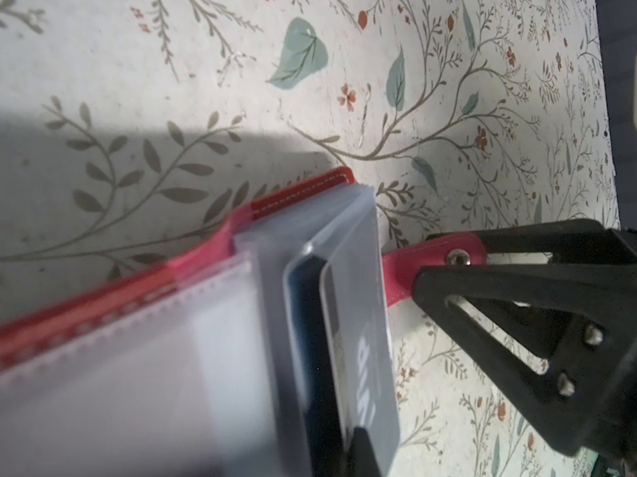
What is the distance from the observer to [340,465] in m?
0.082

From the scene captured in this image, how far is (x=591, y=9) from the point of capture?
0.468 meters

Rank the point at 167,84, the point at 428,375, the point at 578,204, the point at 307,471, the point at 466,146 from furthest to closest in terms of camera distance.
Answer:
the point at 578,204, the point at 466,146, the point at 428,375, the point at 167,84, the point at 307,471

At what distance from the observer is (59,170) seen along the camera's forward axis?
9.3 cm

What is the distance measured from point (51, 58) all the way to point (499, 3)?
289mm

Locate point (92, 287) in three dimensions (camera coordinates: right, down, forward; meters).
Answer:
(-0.054, 0.011, 0.096)

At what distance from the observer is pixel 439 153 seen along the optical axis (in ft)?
0.675

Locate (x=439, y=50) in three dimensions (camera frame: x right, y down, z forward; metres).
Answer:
(0.069, -0.099, 0.210)

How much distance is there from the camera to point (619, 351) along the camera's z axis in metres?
0.112

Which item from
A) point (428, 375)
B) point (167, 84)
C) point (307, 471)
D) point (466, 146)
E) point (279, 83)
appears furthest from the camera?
point (466, 146)

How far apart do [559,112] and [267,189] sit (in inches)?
13.73

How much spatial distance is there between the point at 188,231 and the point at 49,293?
0.113 feet

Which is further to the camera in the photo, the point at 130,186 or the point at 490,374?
the point at 490,374

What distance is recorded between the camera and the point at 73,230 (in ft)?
0.311

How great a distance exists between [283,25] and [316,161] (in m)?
0.047

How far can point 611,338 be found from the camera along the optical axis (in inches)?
4.43

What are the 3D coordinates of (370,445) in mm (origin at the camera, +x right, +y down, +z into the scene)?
(12, 44, 87)

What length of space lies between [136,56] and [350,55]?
0.088 meters

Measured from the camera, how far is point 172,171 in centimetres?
11.0

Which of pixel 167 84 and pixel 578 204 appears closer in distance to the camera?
pixel 167 84

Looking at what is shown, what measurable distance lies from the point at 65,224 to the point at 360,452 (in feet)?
0.272

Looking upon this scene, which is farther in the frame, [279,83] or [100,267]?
[279,83]

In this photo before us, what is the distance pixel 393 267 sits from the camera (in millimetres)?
154
